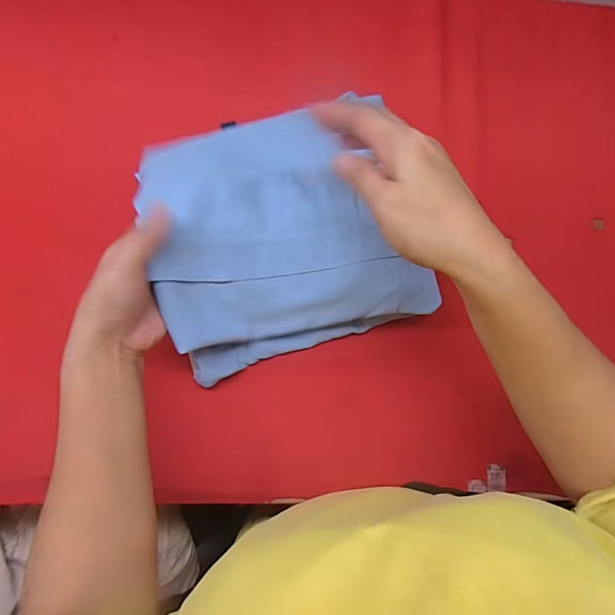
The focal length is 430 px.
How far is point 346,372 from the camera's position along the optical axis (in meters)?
0.434

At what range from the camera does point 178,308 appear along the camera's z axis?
36.1 cm

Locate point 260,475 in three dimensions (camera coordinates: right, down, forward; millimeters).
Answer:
(-48, 174, 433)

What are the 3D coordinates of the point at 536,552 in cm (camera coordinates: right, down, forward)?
(11.0, 11.9, 19.2)

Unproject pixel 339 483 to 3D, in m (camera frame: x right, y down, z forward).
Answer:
(0.033, 0.184, 0.431)

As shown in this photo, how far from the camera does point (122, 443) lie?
1.038ft

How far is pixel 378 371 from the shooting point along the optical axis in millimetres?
427

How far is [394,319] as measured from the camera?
0.414m

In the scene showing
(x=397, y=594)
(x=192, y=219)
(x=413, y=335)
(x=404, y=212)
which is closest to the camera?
(x=397, y=594)

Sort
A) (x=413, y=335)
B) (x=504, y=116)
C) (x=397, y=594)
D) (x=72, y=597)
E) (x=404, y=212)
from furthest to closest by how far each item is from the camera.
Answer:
(x=504, y=116), (x=413, y=335), (x=72, y=597), (x=404, y=212), (x=397, y=594)

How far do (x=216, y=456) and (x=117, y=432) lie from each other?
13.5cm

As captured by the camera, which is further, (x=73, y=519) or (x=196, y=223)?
(x=196, y=223)

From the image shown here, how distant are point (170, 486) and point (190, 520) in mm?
264

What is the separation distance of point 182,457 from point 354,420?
0.174 meters

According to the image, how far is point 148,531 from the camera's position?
32.1 cm

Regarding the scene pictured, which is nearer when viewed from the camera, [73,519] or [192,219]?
[73,519]

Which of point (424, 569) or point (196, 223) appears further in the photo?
point (196, 223)

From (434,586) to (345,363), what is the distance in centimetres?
25.7

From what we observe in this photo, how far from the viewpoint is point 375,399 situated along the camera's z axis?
0.430m

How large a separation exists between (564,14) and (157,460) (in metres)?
0.618

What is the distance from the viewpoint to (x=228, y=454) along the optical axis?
0.432 meters

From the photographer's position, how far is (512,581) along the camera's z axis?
7.07 inches

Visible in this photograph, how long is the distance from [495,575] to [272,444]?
282 mm
